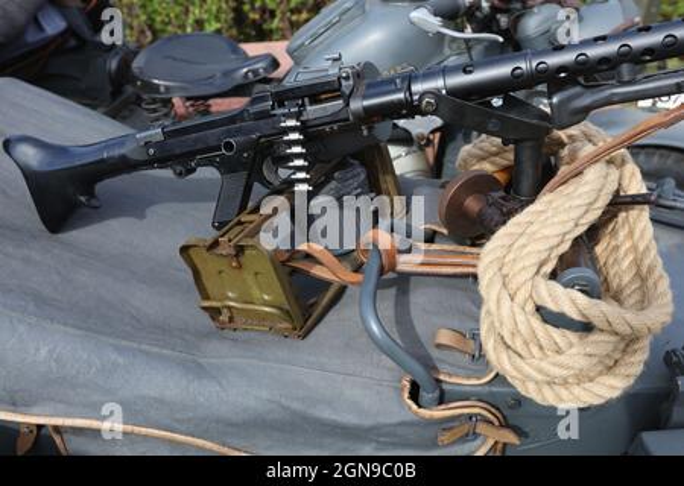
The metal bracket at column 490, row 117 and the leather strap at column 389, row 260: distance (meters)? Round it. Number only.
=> 0.26
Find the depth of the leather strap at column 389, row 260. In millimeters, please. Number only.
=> 1548
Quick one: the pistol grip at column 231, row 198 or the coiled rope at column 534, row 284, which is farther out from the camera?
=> pistol grip
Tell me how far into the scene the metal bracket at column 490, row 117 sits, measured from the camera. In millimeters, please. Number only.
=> 1501
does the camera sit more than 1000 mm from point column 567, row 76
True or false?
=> true
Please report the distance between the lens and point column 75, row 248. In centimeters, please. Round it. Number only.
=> 182
